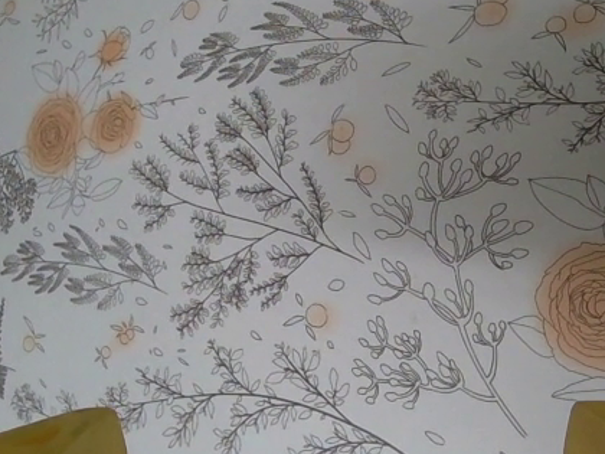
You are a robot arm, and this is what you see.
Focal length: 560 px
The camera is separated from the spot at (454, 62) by nineteen centimetres.
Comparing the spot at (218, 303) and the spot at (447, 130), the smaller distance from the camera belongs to the spot at (447, 130).
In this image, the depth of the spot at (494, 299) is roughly eighteen centimetres.
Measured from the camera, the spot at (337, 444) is twenty centimetres away.
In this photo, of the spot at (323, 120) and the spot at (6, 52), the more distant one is the spot at (6, 52).
